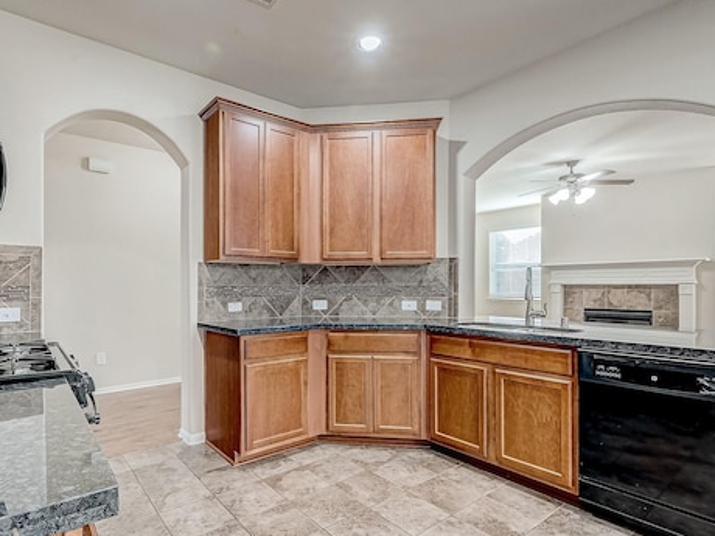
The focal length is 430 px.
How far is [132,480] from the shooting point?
8.08 feet

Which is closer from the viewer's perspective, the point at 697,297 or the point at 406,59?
the point at 406,59

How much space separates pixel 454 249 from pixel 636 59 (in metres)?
1.66

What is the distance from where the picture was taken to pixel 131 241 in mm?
4641

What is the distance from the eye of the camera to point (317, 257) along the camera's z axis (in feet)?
11.8

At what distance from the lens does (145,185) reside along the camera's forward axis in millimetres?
4779

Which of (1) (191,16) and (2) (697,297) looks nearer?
(1) (191,16)

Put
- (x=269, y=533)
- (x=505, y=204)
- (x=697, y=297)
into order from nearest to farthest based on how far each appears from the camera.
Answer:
(x=269, y=533) → (x=697, y=297) → (x=505, y=204)

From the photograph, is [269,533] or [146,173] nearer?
[269,533]

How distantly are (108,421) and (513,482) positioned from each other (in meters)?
3.18

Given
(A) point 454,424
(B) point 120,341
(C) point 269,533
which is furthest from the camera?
(B) point 120,341

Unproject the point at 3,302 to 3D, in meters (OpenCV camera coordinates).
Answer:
(-2.05, 0.20, 2.29)

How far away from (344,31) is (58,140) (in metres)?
3.20

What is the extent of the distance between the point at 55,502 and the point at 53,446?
0.77 feet

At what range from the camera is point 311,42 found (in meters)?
2.92

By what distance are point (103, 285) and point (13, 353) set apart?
3.10 metres

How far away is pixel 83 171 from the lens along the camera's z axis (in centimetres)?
431

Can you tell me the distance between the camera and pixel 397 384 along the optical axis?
320 cm

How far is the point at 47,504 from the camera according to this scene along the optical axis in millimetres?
527

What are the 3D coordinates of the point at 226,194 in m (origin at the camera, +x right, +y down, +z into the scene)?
(-0.96, -0.53, 3.09)

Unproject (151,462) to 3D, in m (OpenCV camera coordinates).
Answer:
(-1.40, 1.32, 2.74)

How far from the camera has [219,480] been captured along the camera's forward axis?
2.52 meters

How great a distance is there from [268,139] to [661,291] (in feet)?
19.5
